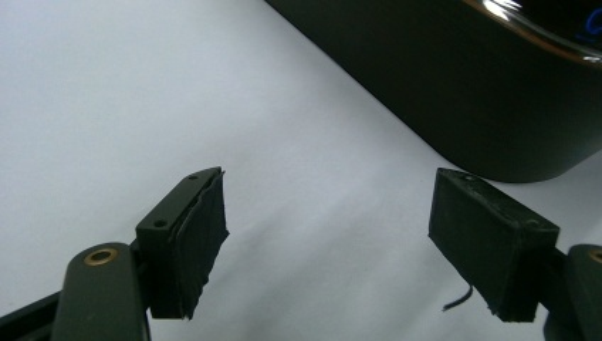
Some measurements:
the basin located at column 455, row 91 range from camera (cm): 12
the surface at column 95, row 189 depth value (cm): 13
the surface at column 367, row 203 camera range (cm): 13
real distance the surface at column 51, row 235 to the basin located at column 455, row 91 (cm): 17
